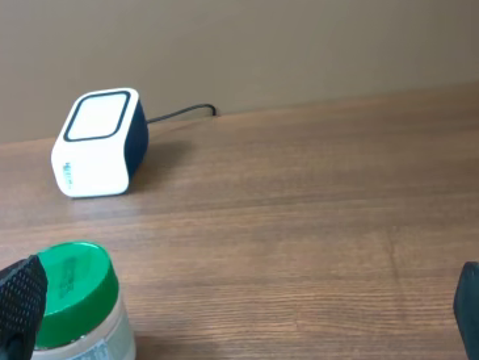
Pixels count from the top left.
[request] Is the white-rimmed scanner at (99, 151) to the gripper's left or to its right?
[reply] left
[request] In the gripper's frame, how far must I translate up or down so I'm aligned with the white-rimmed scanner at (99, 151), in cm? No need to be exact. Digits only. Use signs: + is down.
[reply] 15
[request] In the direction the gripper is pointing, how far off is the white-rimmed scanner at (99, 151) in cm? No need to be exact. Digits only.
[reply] 35
